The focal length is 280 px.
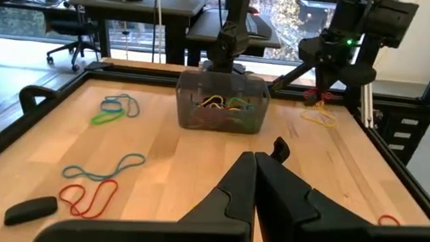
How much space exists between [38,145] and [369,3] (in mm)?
638

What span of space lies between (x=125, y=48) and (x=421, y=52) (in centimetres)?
316.9

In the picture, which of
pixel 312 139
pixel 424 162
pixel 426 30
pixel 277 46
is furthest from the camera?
pixel 426 30

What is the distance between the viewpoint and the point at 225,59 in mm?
690

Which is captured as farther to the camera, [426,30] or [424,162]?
[426,30]

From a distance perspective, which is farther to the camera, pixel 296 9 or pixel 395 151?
pixel 296 9

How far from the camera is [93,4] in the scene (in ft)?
3.183

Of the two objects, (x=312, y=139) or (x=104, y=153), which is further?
(x=312, y=139)

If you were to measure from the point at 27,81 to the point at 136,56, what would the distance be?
105.2cm

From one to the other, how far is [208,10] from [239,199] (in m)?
1.424

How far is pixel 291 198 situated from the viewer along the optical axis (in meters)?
0.068

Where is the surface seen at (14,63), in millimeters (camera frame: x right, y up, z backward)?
(-2128, 612, -2931)

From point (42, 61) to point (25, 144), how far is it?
307.4 centimetres

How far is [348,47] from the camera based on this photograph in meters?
0.525

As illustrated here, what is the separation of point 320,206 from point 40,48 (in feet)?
13.239

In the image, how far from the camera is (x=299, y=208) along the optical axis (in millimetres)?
63

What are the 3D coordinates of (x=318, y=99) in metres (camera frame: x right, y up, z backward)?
(0.251, 0.053, -0.660)

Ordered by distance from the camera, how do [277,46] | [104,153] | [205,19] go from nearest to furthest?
[104,153]
[277,46]
[205,19]

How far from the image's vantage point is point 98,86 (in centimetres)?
71.6

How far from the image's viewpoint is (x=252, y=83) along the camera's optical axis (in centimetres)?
65.6

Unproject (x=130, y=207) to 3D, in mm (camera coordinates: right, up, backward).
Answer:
(-121, -123, -397)

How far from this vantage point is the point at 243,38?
2.219 ft

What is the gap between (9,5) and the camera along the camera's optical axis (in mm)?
1752
